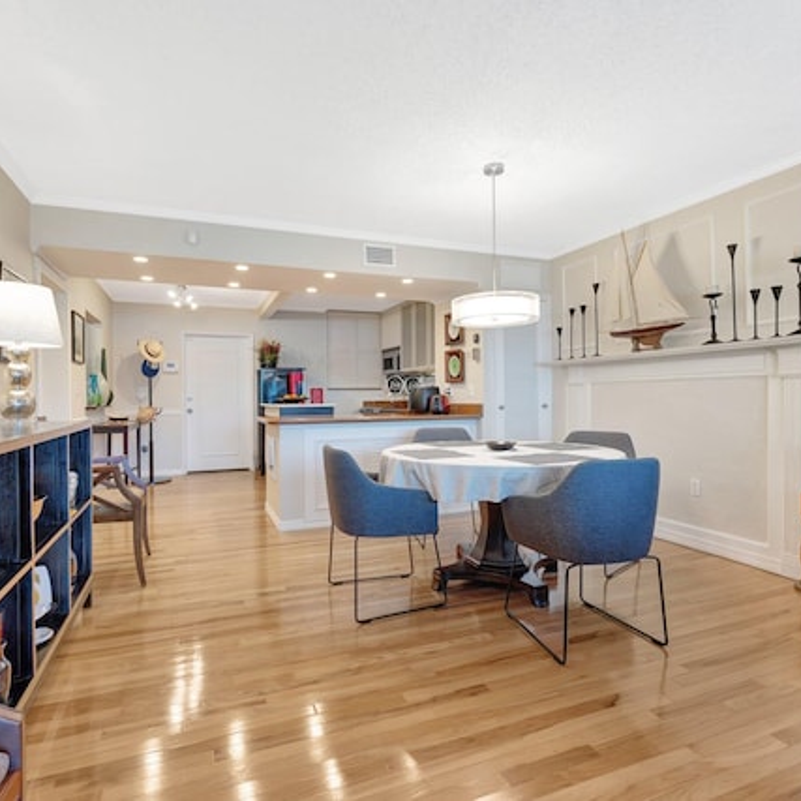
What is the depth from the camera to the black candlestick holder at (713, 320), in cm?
308.2
